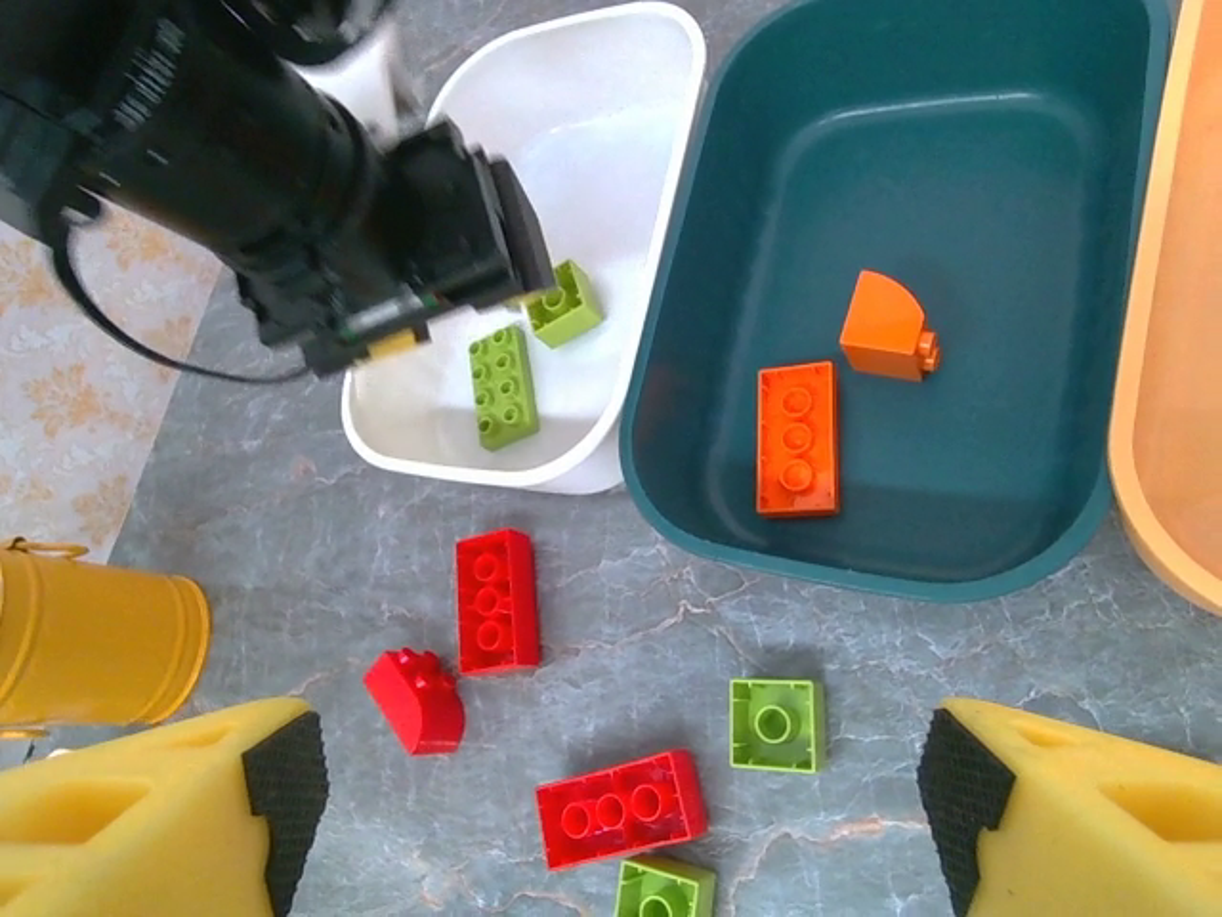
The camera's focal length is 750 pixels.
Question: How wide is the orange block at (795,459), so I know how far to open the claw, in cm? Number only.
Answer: 3.2

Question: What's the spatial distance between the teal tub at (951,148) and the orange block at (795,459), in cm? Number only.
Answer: 16.0

